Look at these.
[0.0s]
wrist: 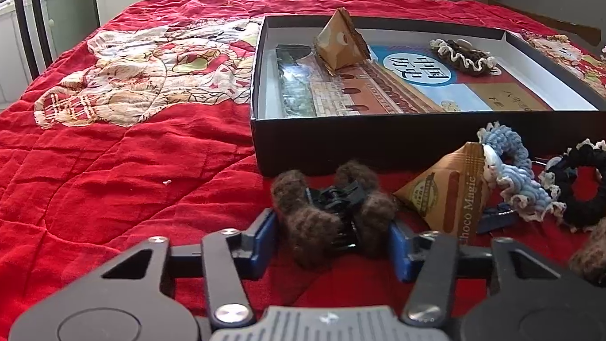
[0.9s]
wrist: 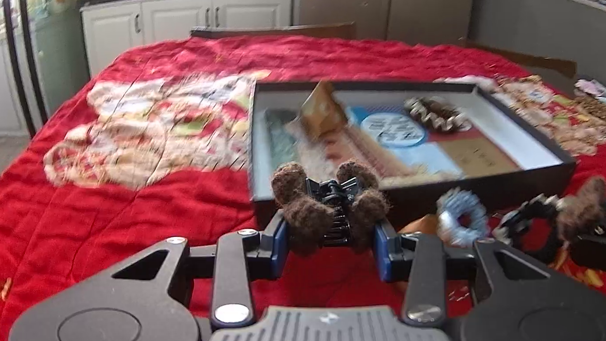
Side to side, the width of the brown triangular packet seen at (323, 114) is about 1.8 inches.
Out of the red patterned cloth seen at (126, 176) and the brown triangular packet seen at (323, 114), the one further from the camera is the brown triangular packet.
